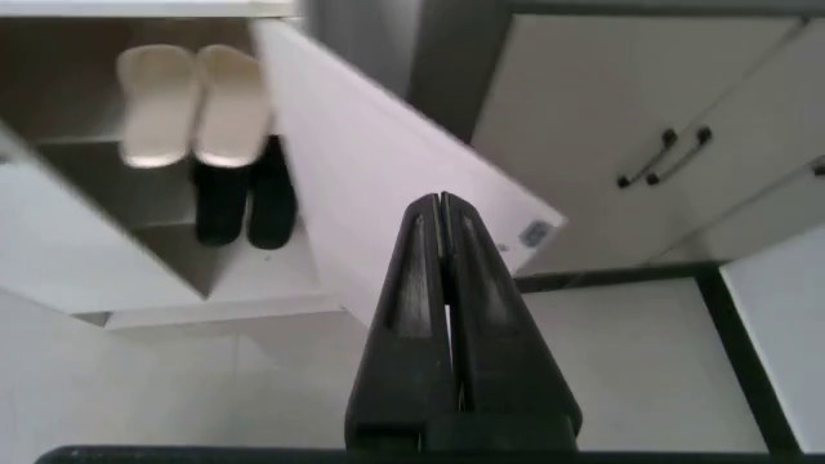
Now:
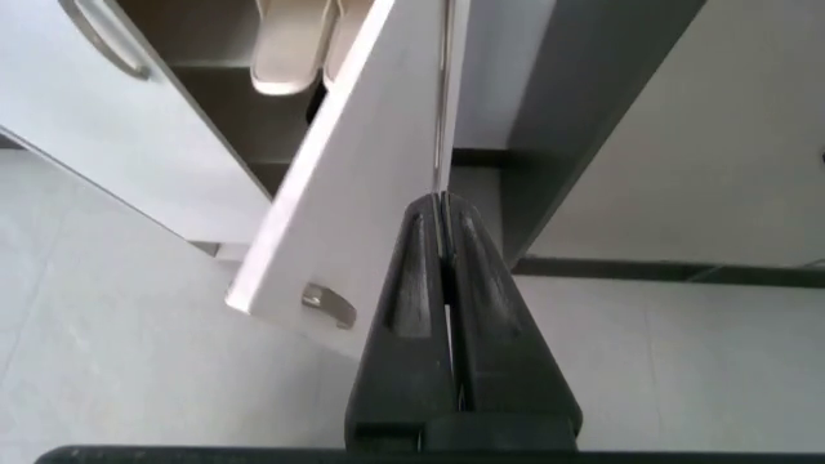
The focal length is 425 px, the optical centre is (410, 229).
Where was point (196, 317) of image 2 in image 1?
[86, 396]
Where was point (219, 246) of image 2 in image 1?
[109, 316]
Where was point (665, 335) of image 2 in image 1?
[552, 339]
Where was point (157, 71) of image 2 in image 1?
[18, 154]
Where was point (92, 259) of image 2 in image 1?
out of view
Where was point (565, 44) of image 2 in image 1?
[420, 101]
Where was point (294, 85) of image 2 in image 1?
[167, 158]
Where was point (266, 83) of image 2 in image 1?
[137, 157]
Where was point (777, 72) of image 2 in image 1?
[560, 127]
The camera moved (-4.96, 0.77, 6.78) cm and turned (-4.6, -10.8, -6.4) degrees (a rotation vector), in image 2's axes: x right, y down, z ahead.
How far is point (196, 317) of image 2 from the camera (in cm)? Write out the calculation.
Match in image 1: (86, 396)
Lens distortion: small
With the camera's turn undone = (86, 396) rotated by (4.6, 10.8, 6.4) degrees = (191, 314)
Parallax in x = 191 - 196 = -5 px, too small to triangulate
Depth ≈ 107.6 cm
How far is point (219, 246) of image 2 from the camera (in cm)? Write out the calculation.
Match in image 1: (109, 316)
Lens distortion: small
With the camera's turn undone = (109, 316) rotated by (4.6, 10.8, 6.4) degrees = (213, 248)
Parallax in x = 213 - 219 = -6 px, too small to triangulate
Depth ≈ 109.1 cm
